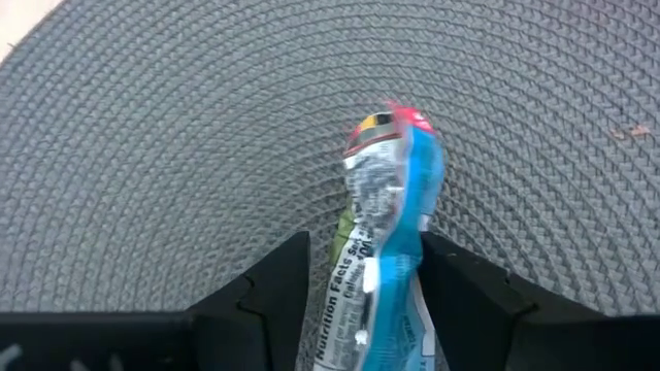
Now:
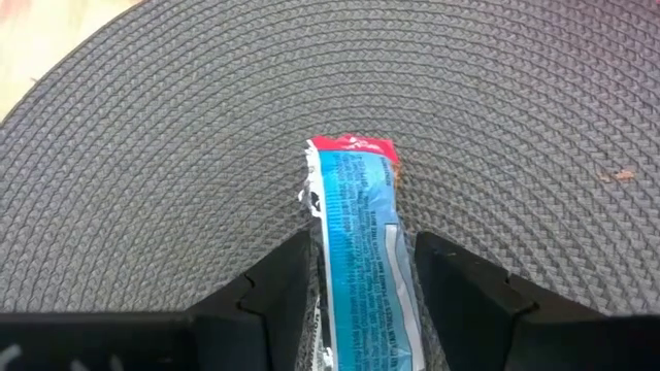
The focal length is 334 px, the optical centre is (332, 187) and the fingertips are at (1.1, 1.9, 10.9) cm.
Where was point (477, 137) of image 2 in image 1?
[482, 94]
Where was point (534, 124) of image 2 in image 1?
[543, 79]
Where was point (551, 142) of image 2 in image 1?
[561, 98]
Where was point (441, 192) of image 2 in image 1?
[444, 153]
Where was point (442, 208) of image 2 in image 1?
[445, 171]
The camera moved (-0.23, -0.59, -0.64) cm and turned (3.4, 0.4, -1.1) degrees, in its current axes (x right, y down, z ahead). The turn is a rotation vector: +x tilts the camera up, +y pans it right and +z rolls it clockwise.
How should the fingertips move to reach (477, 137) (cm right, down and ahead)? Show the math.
Match in image 1: (482, 94)
Lens distortion: small
Corrected for the turn = (482, 94) rotated by (-3.4, -0.4, 1.1) degrees = (479, 118)
Shift in y = 118 - 137 = -19 px
Pixels from centre = 118 - 187 = -69 px
Depth = (focal length * move down - pixels from centre * move ahead) / shift = (334 * (-0.59) - (-69) * (-0.64)) / (-19) = (-197.06 - 44.16) / (-19) = -241.22 / (-19) = 12.7 cm
Right of the camera = (x - centre x) * depth / focal length = (477 - 332) * 12.7 / 334 = 5.5 cm
Down from the camera = (y - centre y) * depth / focal length = (137 - 187) * 12.7 / 334 = -1.9 cm
Offset = (right, down, depth) - fingertips = (5.5, -1.9, 12.7) - (1.1, 1.9, 10.9) = (4.4, -3.8, 1.8) cm
Between the fingers? no
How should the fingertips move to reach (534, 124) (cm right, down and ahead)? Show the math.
Match in image 1: (543, 79)
Lens distortion: small
Corrected for the turn = (543, 79) rotated by (-3.4, -0.4, 1.1) degrees = (538, 105)
Shift in y = 105 - 124 = -19 px
Pixels from centre = 105 - 187 = -82 px
Depth = (focal length * move down - pixels from centre * move ahead) / shift = (334 * (-0.59) - (-82) * (-0.64)) / (-19) = (-197.06 - 52.48) / (-19) = -249.54 / (-19) = 13.1 cm
Right of the camera = (x - centre x) * depth / focal length = (534 - 332) * 13.1 / 334 = 7.9 cm
Down from the camera = (y - centre y) * depth / focal length = (124 - 187) * 13.1 / 334 = -2.5 cm
Offset = (right, down, depth) - fingertips = (7.9, -2.5, 13.1) - (1.1, 1.9, 10.9) = (6.8, -4.4, 2.2) cm
Between the fingers? no
